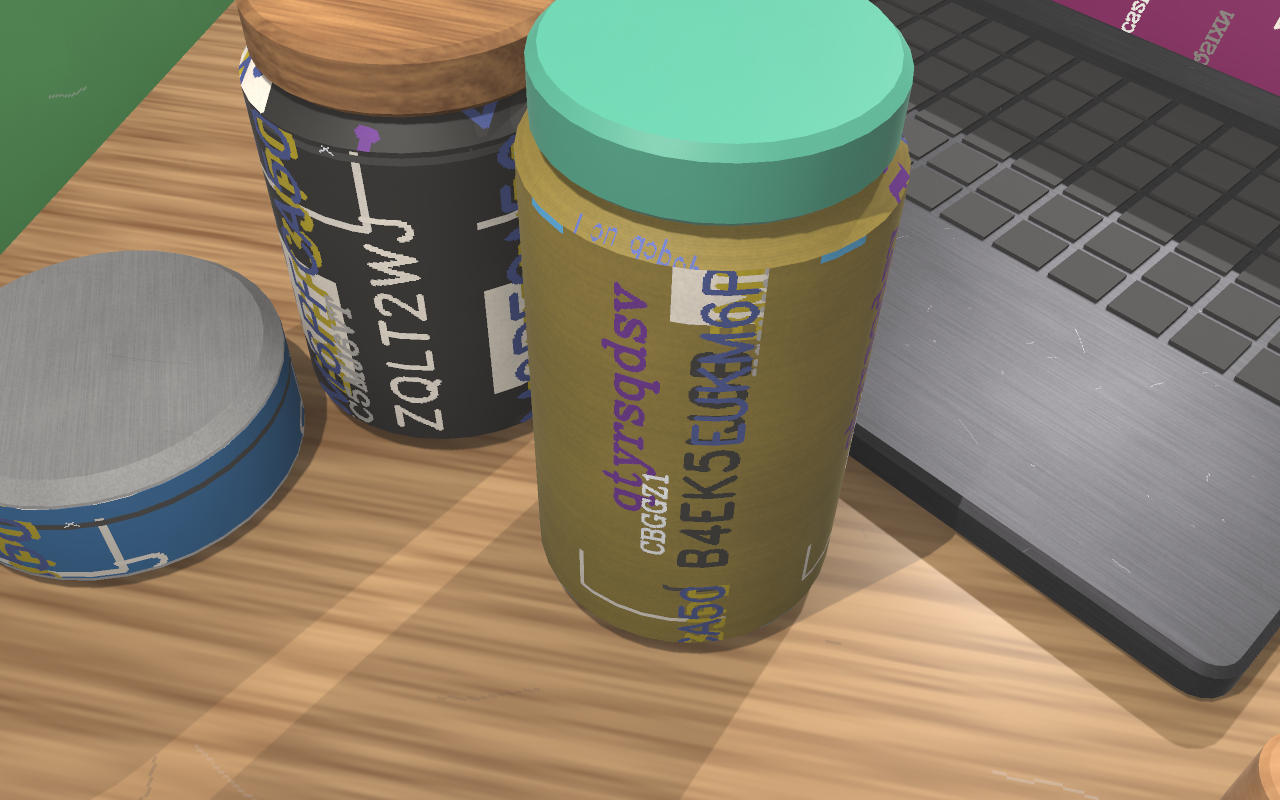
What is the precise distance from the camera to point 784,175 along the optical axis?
174 millimetres

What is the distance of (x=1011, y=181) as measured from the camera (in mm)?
368

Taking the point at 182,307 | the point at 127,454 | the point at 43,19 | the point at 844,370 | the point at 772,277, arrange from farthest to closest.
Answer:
the point at 43,19
the point at 182,307
the point at 127,454
the point at 844,370
the point at 772,277

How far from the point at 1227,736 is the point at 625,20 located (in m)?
0.194

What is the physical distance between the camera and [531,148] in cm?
19.9

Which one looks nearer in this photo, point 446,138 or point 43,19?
point 446,138

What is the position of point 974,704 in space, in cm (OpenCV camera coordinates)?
(7.3, 6.6, 25.6)

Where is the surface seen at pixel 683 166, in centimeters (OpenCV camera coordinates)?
(0.6, -3.4, 17.2)

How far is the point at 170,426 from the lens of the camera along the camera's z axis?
0.261 metres

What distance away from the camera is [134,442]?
0.257 meters

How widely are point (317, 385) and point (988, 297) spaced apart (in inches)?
7.38

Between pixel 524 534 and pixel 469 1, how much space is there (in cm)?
12.3

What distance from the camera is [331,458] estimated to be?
0.989ft

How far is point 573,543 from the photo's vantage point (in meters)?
0.250

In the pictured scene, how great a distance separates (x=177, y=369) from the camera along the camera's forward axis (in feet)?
0.896

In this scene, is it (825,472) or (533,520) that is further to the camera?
(533,520)

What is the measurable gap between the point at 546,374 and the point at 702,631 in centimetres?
7.2

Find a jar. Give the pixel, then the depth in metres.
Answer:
(703, 292), 0.186 metres
